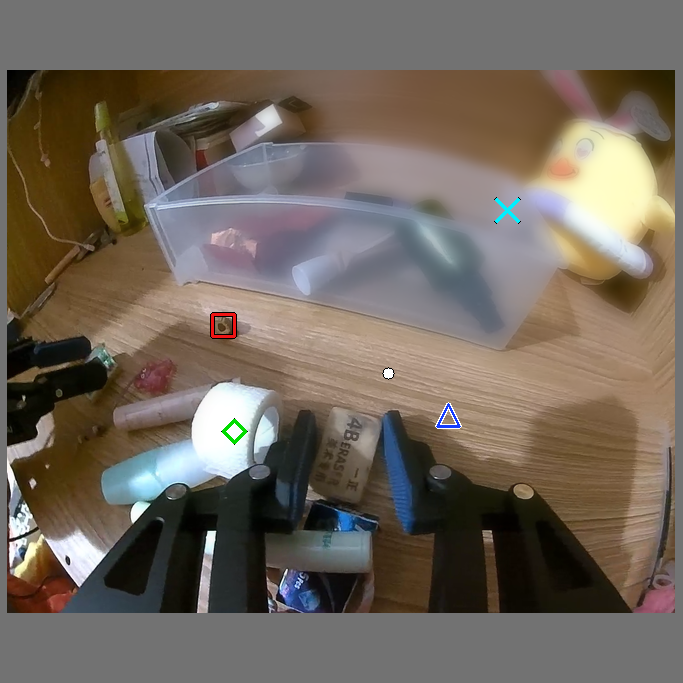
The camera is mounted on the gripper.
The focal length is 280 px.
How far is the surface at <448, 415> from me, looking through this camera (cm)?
13.0 cm
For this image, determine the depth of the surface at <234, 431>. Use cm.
9.0 cm
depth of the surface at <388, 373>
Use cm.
14.8 cm
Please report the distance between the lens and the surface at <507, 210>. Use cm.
18.8 cm
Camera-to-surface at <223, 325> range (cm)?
16.7 cm
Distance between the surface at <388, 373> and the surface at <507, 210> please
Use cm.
17.9 cm
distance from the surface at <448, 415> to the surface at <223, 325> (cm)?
14.2 cm
